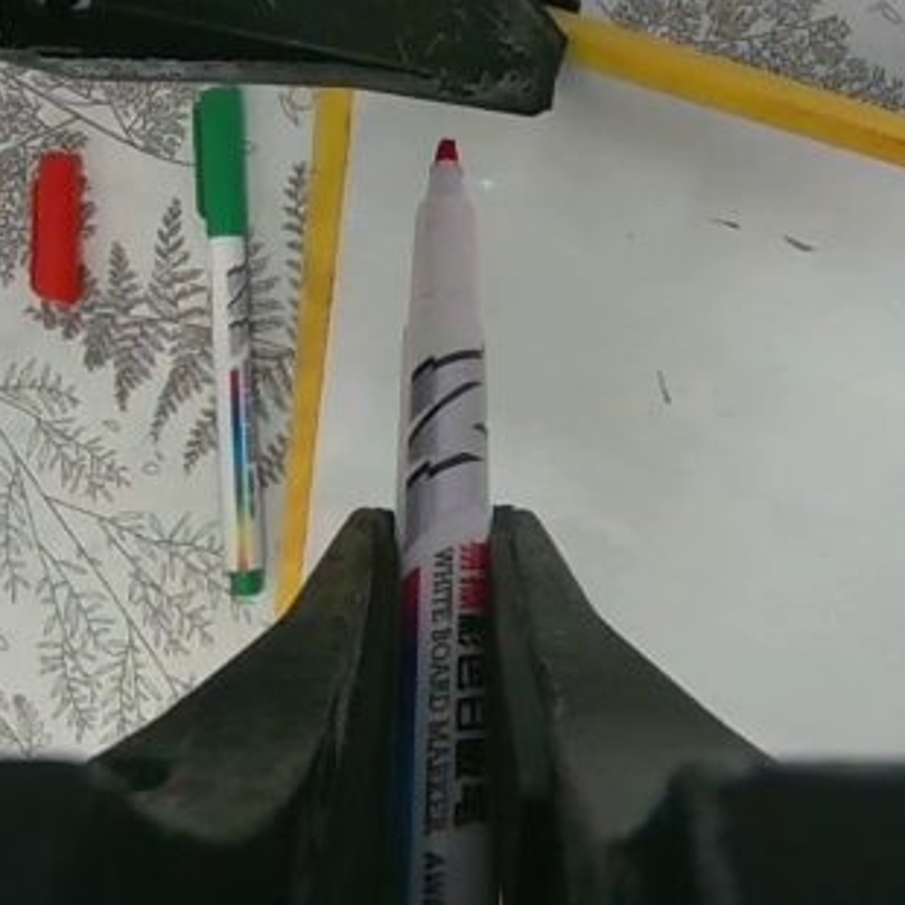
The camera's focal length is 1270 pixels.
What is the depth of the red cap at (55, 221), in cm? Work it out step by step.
True span ~ 4.1 cm
Edge pixels: (55, 153), (55, 299)
Apparent span = 299 - 153 = 146 px
Depth = focal length * true span / apparent span = 1270 * 4.1 / 146 = 35.7 cm
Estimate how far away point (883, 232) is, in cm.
18.8
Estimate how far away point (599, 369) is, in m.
0.228
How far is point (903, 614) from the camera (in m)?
0.253
